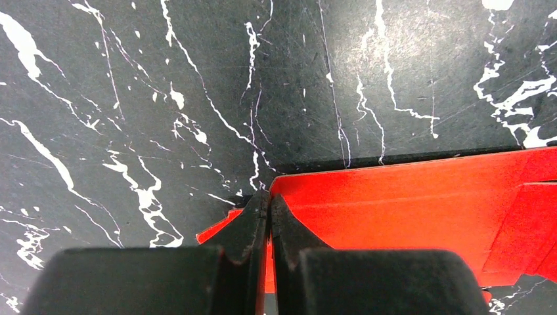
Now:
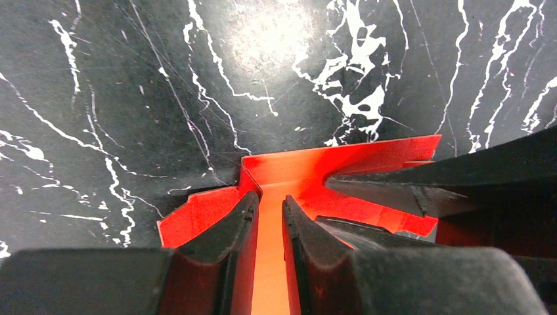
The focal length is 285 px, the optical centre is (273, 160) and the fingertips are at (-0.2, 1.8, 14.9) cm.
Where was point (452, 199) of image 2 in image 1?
out of view
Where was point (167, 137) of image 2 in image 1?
[314, 141]
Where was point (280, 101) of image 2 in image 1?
[445, 122]
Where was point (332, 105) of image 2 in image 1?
[510, 136]
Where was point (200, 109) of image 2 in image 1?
[354, 119]
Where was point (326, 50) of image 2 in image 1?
[526, 69]
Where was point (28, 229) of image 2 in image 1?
[179, 198]
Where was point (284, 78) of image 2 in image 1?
[459, 98]
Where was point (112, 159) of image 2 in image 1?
[259, 153]
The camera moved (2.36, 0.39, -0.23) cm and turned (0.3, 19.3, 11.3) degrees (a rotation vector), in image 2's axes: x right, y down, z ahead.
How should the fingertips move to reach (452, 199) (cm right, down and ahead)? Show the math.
Same point in image 1: out of view, so can't triangulate
Depth ~ 14.5 cm
Right of the camera = (x - centre x) * depth / focal length = (452 - 273) * 14.5 / 285 = 9.1 cm
Down from the camera = (y - centre y) * depth / focal length = (199 - 160) * 14.5 / 285 = 2.0 cm
Offset = (right, down, depth) - fingertips = (9.1, 2.0, 14.5) - (-0.2, 1.8, 14.9) = (9.3, 0.2, -0.4) cm
Between the fingers? no
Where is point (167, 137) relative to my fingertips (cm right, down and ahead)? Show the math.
Same point in image 1: (314, 141)
Lens distortion: small
Corrected for the turn = (314, 141) rotated by (-0.3, -19.3, -11.3) degrees = (213, 144)
Shift in x = 213 - 167 = 46 px
Pixels from centre = 213 - 273 = -60 px
Depth = (focal length * move right - pixels from centre * move ahead) / shift = (285 * 2.36 - (-60) * (-0.23)) / 46 = (672.6 - 13.8) / 46 = 658.8 / 46 = 14.3 cm
Right of the camera = (x - centre x) * depth / focal length = (167 - 273) * 14.3 / 285 = -5.3 cm
Down from the camera = (y - centre y) * depth / focal length = (137 - 160) * 14.3 / 285 = -1.2 cm
Offset = (right, down, depth) - fingertips = (-5.3, -1.2, 14.3) - (-0.2, 1.8, 14.9) = (-5.1, -3.0, -0.6) cm
Between the fingers? no
